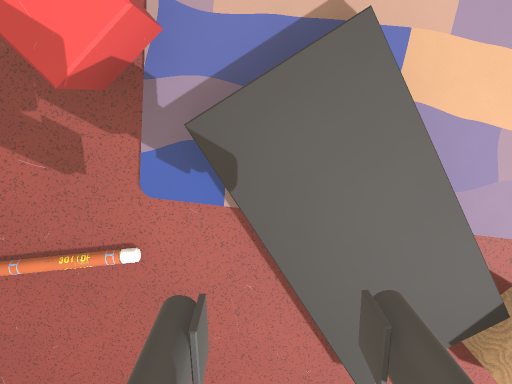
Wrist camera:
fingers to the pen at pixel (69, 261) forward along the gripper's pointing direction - 10 cm
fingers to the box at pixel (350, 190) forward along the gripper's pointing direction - 8 cm
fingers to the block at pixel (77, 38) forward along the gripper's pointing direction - 4 cm
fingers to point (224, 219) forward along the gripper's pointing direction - 11 cm
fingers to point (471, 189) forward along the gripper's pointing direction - 11 cm
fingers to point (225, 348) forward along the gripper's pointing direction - 11 cm
